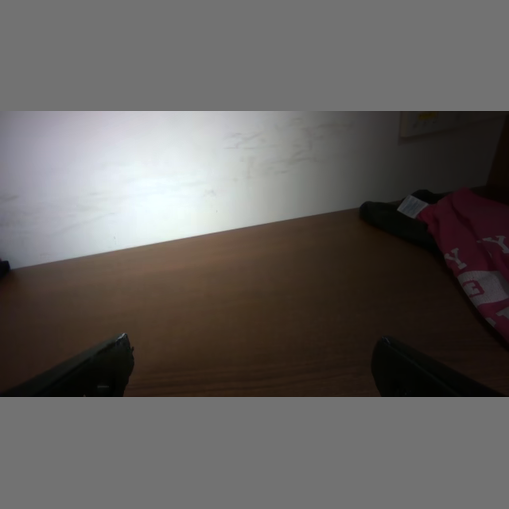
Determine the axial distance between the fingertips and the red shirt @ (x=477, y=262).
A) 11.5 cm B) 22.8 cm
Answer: B
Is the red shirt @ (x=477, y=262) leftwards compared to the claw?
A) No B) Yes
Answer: A
